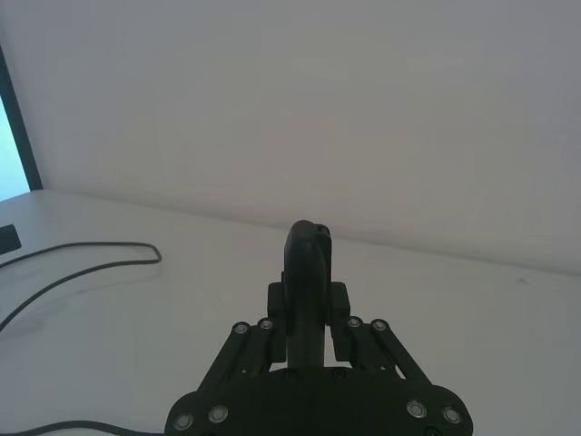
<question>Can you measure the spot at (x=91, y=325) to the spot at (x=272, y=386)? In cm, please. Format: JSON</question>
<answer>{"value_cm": 36.3}</answer>
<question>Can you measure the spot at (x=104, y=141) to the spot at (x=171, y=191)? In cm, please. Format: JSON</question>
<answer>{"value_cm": 15.3}</answer>
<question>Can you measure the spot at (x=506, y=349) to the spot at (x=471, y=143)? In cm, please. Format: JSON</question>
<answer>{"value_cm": 26.6}</answer>
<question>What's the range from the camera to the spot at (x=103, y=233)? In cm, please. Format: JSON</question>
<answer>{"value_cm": 56.6}</answer>
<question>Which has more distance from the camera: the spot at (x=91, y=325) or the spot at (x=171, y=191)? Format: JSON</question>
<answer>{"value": "spot at (x=171, y=191)"}</answer>
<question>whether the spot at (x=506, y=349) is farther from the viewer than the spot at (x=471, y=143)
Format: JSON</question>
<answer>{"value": false}</answer>
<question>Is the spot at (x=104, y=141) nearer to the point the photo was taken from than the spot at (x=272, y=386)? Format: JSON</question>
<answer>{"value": false}</answer>
